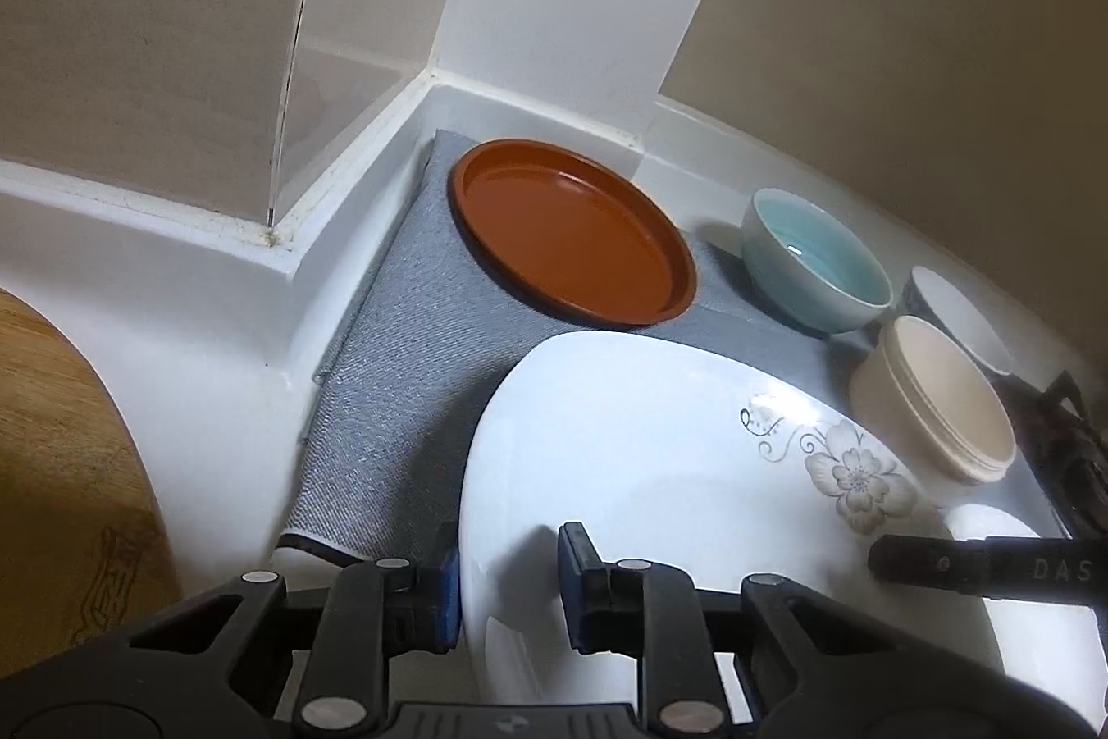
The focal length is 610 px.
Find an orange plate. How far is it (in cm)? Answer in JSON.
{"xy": [559, 224], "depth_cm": 33.7}
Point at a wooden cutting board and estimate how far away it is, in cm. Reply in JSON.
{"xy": [22, 535], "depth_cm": 12.8}
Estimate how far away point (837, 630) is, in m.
0.07
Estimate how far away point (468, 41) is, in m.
0.34
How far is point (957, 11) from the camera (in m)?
0.36
